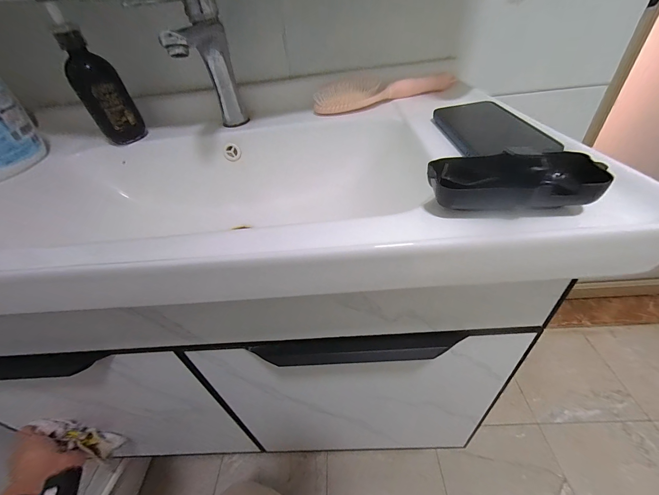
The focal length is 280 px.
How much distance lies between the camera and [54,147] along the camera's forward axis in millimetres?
484

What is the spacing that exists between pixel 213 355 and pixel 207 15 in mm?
467

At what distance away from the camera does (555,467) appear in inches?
27.18

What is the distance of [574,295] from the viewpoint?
1019 millimetres

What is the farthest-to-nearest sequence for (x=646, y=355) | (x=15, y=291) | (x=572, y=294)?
1. (x=572, y=294)
2. (x=646, y=355)
3. (x=15, y=291)

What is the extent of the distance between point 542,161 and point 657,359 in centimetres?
118.0

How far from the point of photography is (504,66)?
48.0 centimetres

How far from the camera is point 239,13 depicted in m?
0.432

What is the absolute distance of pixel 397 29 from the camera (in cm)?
58.2

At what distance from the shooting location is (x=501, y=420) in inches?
29.98

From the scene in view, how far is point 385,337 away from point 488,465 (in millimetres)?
691

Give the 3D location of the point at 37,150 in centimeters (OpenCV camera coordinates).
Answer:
(-46.5, -15.3, 44.4)

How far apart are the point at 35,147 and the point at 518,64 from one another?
806 millimetres

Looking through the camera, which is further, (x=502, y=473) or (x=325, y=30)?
(x=502, y=473)

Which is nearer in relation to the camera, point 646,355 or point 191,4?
point 191,4

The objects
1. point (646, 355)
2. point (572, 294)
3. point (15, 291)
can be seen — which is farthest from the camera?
point (572, 294)

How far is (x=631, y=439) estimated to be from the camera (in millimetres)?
711

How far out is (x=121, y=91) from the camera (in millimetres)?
455

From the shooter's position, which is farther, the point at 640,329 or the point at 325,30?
the point at 640,329

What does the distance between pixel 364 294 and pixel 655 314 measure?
129.8cm

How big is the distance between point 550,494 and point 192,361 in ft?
2.849

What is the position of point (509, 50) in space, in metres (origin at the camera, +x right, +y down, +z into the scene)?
(0.301, -0.327, 0.466)

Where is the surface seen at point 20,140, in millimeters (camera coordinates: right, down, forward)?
(-445, -154, 403)
